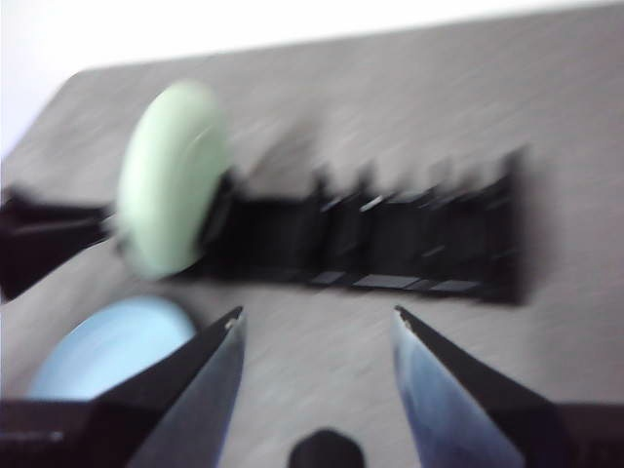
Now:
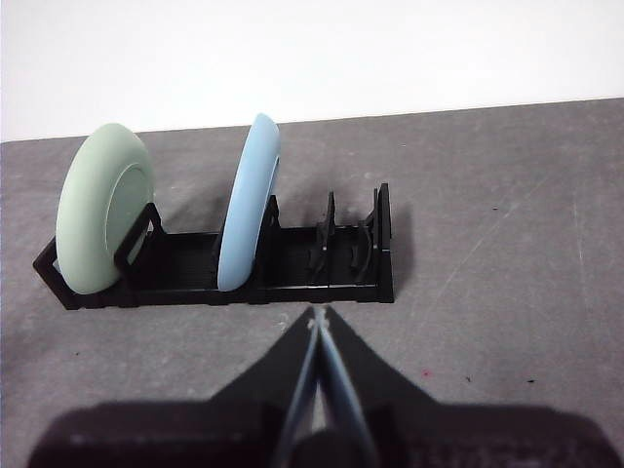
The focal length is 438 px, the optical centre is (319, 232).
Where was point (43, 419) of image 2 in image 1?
hidden
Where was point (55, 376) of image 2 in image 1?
hidden
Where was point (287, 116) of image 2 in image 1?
[382, 21]
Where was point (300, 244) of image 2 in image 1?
[403, 214]
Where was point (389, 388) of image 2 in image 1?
on the gripper
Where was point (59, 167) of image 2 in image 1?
[137, 100]
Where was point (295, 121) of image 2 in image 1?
[393, 27]
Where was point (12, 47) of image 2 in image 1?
out of view
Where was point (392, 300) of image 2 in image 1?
[522, 303]
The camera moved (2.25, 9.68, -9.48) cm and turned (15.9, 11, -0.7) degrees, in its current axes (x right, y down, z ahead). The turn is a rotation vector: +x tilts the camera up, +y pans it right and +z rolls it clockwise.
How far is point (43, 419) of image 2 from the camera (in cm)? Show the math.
Match in image 1: hidden, so can't triangulate
Depth ≈ 42.7 cm
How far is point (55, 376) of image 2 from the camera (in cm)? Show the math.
Match in image 1: hidden, so can't triangulate
Depth ≈ 46.4 cm
